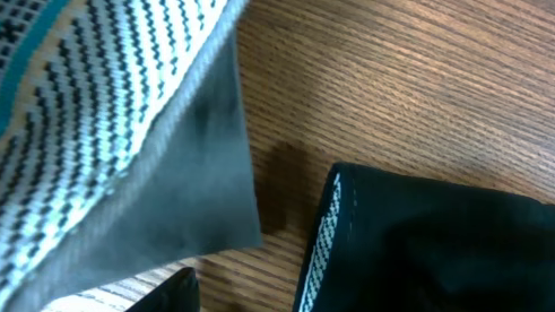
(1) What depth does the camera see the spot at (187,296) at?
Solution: 3 inches
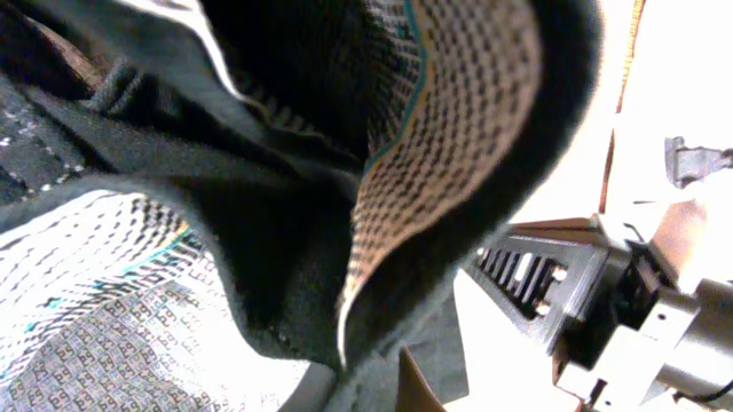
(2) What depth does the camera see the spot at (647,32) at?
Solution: 10 inches
